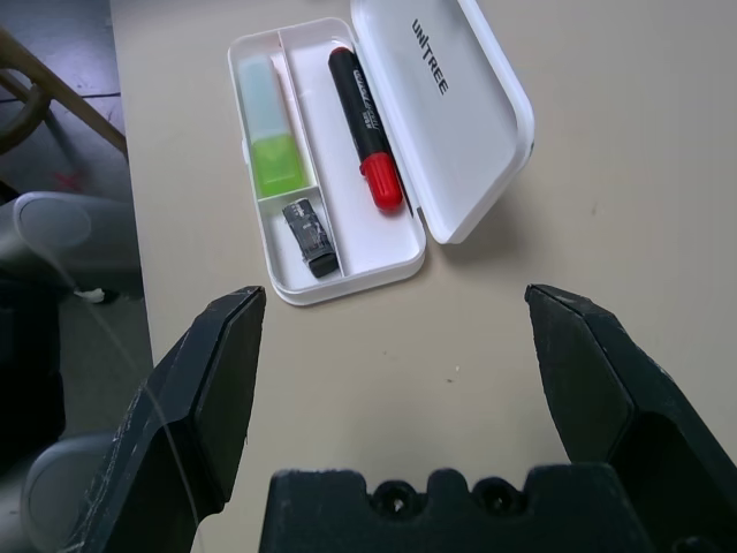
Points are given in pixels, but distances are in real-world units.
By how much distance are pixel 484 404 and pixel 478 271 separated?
0.231ft

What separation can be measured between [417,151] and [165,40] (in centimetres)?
21.4

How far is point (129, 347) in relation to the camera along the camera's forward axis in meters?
0.995

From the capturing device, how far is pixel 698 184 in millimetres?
258

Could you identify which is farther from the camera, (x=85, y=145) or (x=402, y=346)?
(x=85, y=145)

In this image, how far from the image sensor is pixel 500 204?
0.857ft

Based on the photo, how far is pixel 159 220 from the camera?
0.269 metres

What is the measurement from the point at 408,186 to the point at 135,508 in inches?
8.46

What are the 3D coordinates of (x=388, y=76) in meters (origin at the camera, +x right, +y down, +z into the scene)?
(0.017, -0.122, 0.277)

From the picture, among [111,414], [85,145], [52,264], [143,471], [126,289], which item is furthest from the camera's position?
[85,145]

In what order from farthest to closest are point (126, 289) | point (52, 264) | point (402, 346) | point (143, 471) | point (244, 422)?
point (126, 289) > point (52, 264) > point (402, 346) > point (244, 422) > point (143, 471)

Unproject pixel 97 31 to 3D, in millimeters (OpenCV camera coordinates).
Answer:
(-835, -772, 1424)

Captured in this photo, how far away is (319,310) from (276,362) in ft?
0.114

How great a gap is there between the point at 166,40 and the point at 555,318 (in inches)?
13.48

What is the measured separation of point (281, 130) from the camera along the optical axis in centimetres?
27.7

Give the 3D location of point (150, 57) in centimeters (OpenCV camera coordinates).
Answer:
(-15.1, -15.6, 32.2)

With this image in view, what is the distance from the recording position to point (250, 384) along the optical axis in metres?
0.110

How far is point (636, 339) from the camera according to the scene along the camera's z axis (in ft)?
0.741

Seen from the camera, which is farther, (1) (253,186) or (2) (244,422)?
(1) (253,186)

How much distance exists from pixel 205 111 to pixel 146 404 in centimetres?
26.7

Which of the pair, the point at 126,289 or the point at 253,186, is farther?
the point at 126,289

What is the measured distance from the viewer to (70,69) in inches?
53.51

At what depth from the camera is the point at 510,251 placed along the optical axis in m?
0.249
